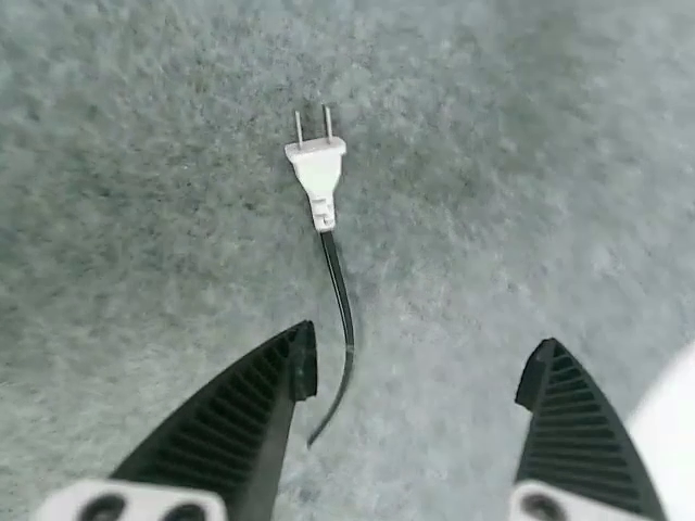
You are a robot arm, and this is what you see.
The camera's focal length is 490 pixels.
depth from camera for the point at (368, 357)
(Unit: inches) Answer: 10.3 in
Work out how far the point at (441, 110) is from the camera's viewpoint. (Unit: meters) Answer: 0.225 m
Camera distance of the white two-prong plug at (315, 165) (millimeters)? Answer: 204 mm
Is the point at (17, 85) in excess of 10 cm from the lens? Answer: yes
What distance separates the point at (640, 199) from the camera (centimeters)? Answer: 28.2 cm
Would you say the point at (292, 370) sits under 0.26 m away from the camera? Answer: yes
